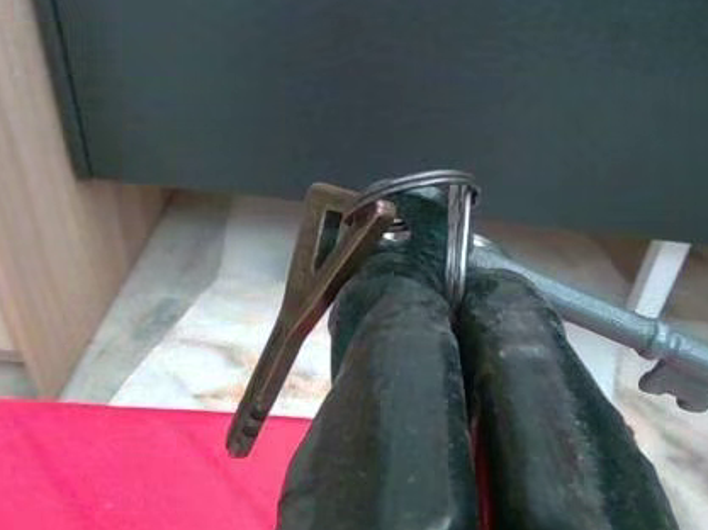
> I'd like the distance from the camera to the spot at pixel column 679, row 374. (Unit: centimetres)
11.7 cm
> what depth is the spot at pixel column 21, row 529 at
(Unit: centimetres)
25.0 cm
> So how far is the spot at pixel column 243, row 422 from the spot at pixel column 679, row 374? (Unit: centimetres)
8.0 cm
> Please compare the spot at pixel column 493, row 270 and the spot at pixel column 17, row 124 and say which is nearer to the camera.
The spot at pixel column 493, row 270
